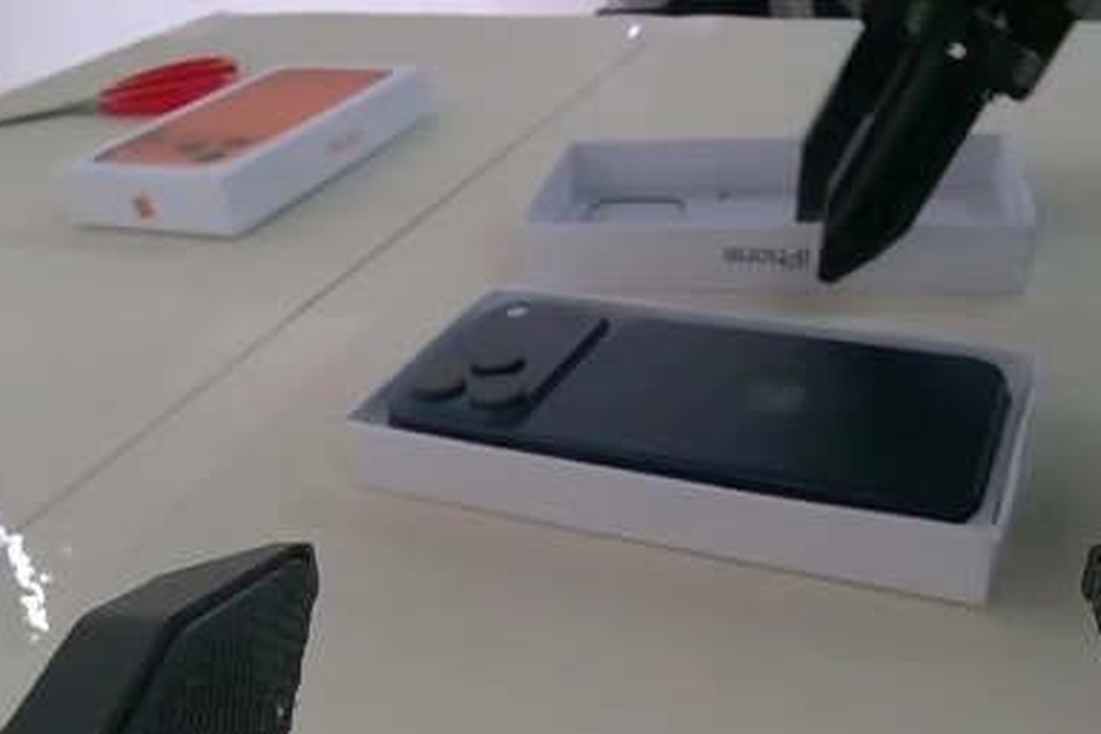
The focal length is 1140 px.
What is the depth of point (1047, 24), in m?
0.316
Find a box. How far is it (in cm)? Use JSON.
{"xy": [245, 150], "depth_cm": 49.5}
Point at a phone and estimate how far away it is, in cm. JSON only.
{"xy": [933, 422], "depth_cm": 27.9}
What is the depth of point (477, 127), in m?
0.589
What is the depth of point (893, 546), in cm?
25.3
